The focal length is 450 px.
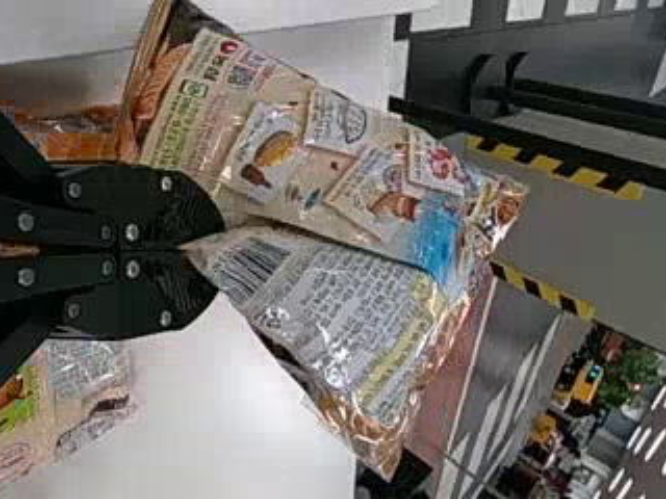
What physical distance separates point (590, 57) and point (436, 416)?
3.02 meters

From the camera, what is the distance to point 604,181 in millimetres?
1775

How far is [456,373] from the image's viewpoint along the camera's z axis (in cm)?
370.0

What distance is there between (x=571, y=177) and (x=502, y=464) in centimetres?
904.1

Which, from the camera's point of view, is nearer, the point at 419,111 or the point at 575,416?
the point at 419,111

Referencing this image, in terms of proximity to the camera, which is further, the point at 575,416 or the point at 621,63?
the point at 575,416

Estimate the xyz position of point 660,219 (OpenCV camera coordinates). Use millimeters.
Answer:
(1312, -121, 1713)

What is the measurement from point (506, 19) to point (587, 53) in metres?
1.41

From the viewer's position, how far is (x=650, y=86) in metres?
5.05

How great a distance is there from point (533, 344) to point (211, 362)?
6.32 metres

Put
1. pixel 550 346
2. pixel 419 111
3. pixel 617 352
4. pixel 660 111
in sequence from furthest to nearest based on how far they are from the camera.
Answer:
pixel 617 352 → pixel 550 346 → pixel 660 111 → pixel 419 111

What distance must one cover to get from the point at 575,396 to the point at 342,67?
35.625ft

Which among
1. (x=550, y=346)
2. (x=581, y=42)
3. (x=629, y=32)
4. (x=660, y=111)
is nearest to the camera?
(x=660, y=111)

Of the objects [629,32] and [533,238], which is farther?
[629,32]

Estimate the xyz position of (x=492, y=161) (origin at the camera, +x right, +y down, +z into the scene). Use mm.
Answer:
(768, -427, 2127)

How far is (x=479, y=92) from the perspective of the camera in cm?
199.7

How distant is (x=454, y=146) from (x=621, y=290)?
3.214 ft

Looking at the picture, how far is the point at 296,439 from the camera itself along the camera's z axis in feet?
1.95

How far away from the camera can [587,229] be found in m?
1.91

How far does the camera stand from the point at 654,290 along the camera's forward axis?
179.8 centimetres

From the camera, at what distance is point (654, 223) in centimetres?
173.1

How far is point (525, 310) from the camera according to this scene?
185.18 inches

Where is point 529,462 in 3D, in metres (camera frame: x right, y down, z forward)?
(4.298, 4.669, 9.573)
